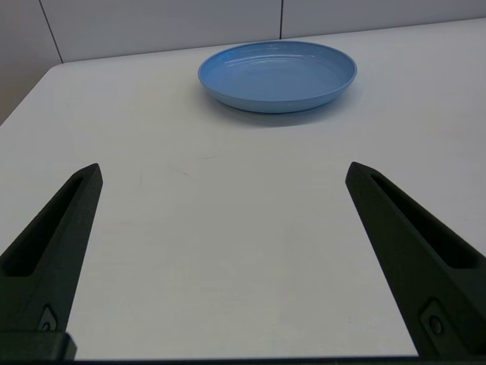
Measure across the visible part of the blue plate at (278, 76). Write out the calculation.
Physical span: about 19.6 cm
Edges: (199, 77), (354, 77)
Span in pixels = 354 - 199 = 155 px
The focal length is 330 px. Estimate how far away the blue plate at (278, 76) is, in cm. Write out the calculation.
Depth = focal length * physical span / span in pixels = 330 * 19.6 / 155 = 41.7 cm
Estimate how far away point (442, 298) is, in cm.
7.3
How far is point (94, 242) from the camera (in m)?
0.262
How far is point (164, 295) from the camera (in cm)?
22.0
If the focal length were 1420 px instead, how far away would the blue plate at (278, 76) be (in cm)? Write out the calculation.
Depth = focal length * physical span / span in pixels = 1420 * 19.6 / 155 = 179.6 cm
